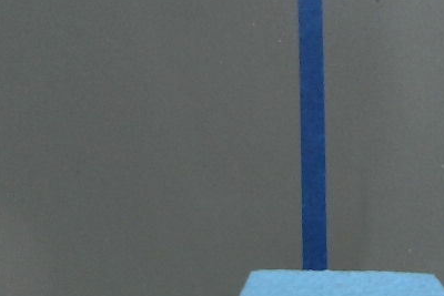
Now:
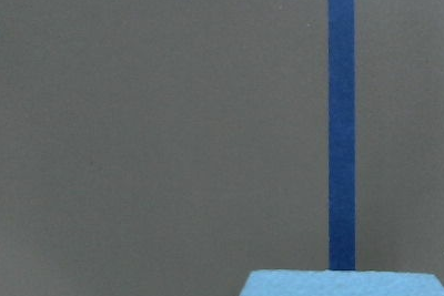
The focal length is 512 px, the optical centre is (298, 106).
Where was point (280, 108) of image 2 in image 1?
[254, 118]
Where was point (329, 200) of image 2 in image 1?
[301, 204]
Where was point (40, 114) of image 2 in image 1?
[27, 128]
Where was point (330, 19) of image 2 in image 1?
[300, 35]
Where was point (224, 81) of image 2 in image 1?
[202, 94]
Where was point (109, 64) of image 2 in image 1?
[93, 80]
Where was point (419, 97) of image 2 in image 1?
[383, 106]
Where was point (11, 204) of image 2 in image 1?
[0, 214]
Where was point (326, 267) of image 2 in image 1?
[300, 267]
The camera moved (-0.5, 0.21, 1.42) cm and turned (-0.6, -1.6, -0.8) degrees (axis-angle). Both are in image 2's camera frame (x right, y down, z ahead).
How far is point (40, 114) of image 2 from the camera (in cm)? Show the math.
Same point in image 1: (27, 128)
Lens distortion: small
Corrected for the turn = (27, 128) rotated by (0.6, 1.6, 0.8) degrees = (45, 119)
Shift in x = 45 - 40 = 5 px, too small to triangulate
Depth by eye ≈ 20.0 cm
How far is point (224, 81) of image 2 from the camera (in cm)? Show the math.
Same point in image 1: (202, 94)
Lens distortion: small
Corrected for the turn = (202, 94) rotated by (0.6, 1.6, 0.8) degrees = (217, 87)
Shift in x = 217 - 224 = -7 px, too small to triangulate
Depth by eye ≈ 19.8 cm
